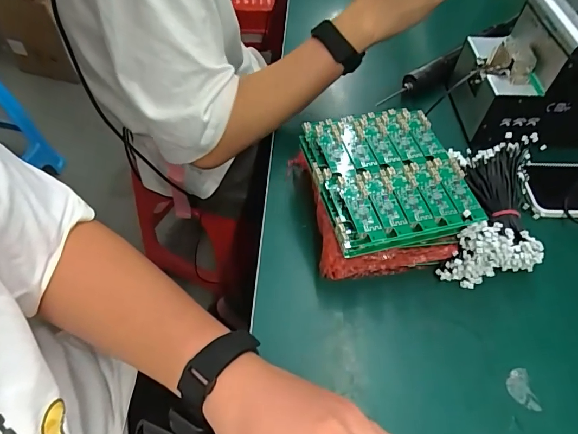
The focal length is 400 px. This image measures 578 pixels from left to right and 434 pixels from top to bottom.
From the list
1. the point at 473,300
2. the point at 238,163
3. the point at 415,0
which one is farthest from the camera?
the point at 238,163

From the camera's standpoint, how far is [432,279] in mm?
409

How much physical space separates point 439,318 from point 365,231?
0.417ft

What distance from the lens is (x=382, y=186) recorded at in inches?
14.48

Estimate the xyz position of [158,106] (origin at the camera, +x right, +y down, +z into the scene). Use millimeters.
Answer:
(-141, -119, 431)

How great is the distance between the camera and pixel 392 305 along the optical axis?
394 millimetres

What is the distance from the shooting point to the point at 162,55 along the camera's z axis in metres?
0.408

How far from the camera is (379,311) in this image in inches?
15.29

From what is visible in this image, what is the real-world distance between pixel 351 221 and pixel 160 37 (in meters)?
0.258

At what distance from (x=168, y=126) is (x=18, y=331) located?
0.812 ft

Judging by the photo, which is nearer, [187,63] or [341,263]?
[341,263]

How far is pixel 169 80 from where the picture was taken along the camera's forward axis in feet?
1.339

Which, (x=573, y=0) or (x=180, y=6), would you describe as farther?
(x=573, y=0)

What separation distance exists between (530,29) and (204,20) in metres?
0.388

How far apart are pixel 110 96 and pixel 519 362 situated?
578 millimetres

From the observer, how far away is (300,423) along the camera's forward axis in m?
0.237

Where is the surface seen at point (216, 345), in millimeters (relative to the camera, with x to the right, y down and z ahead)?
(-53, 94, 293)

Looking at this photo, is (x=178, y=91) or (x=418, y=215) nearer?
(x=418, y=215)

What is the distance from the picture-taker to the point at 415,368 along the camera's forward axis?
1.182 feet

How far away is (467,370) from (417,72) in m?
0.396

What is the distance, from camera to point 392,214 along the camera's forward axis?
35.2 centimetres

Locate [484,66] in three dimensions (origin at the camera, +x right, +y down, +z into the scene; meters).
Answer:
(0.242, -0.186, 0.495)

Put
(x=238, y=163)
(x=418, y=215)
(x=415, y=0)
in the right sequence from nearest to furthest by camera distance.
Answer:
(x=418, y=215) → (x=415, y=0) → (x=238, y=163)
